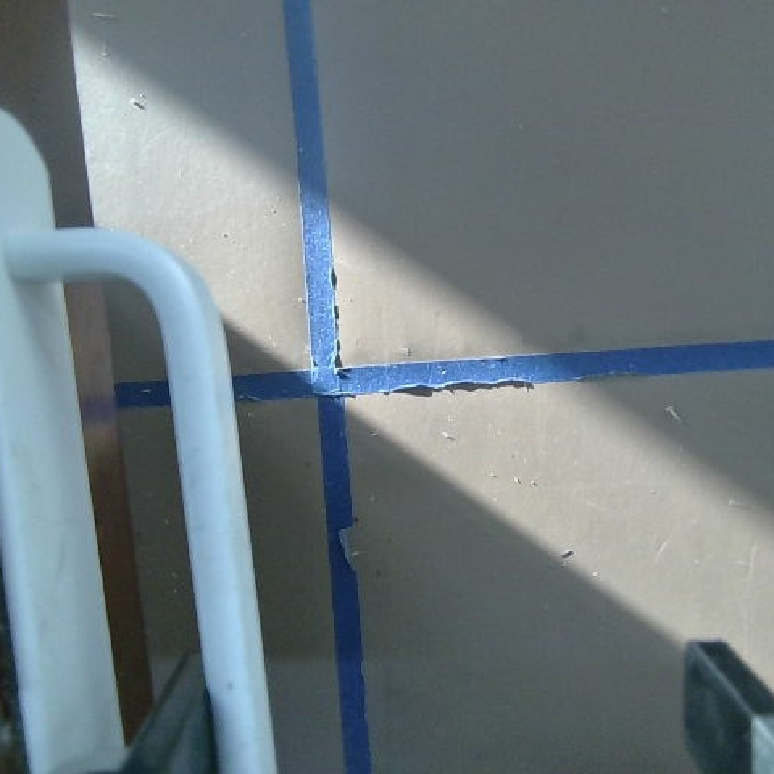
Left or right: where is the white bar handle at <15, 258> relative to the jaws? left
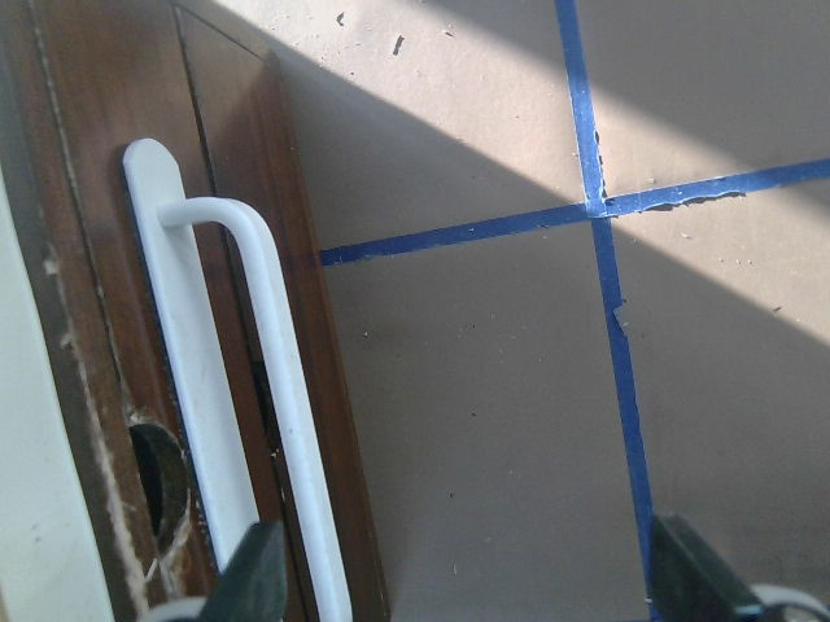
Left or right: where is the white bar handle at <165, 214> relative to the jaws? left
